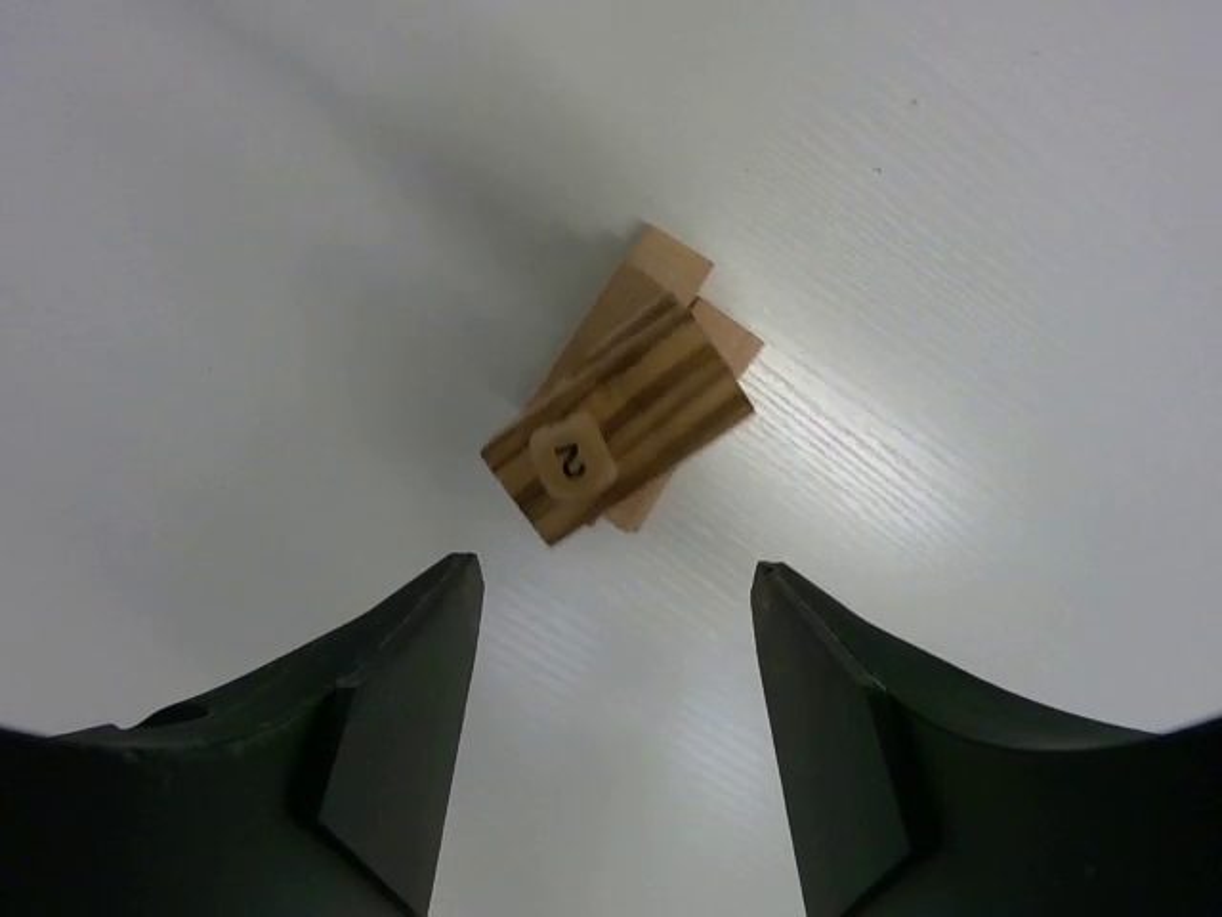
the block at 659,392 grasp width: 3 cm
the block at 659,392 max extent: 6 cm
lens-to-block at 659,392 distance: 17 cm
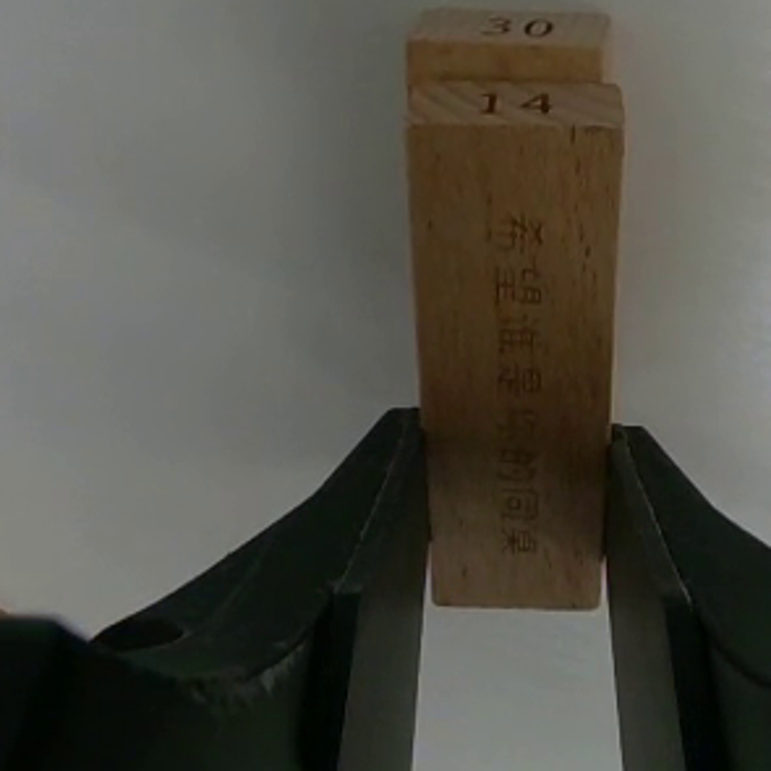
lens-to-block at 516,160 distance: 11 cm
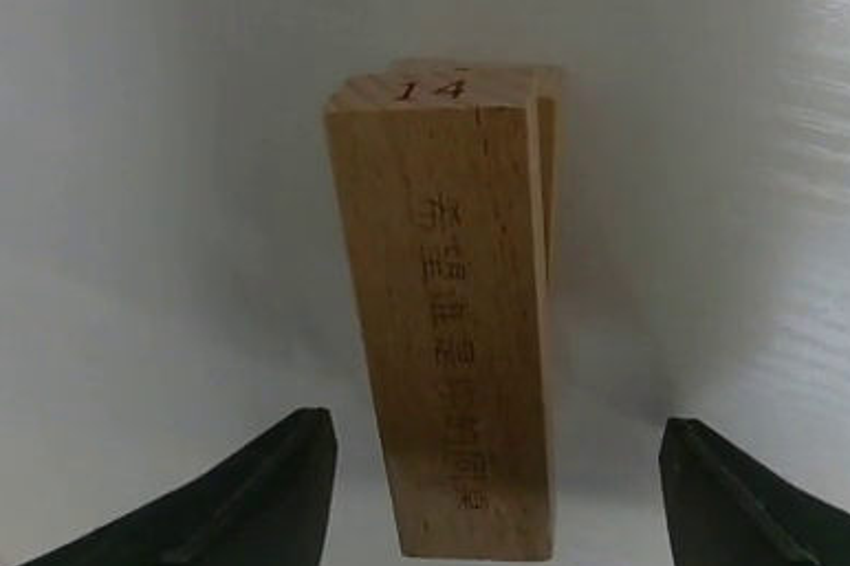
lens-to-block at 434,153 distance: 10 cm
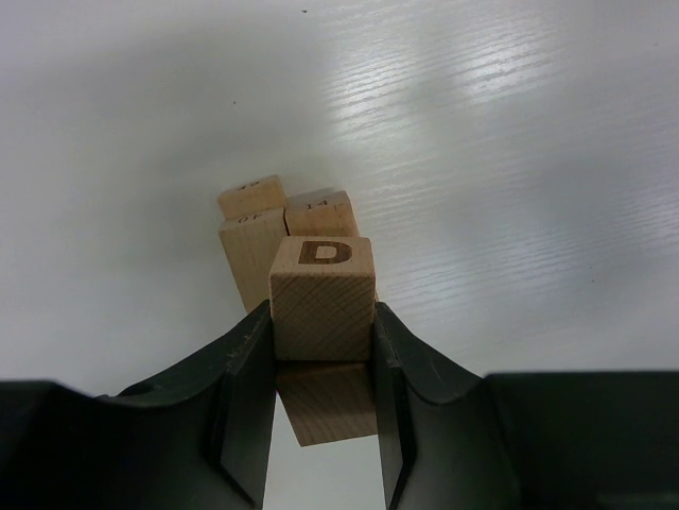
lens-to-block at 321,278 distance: 12 cm
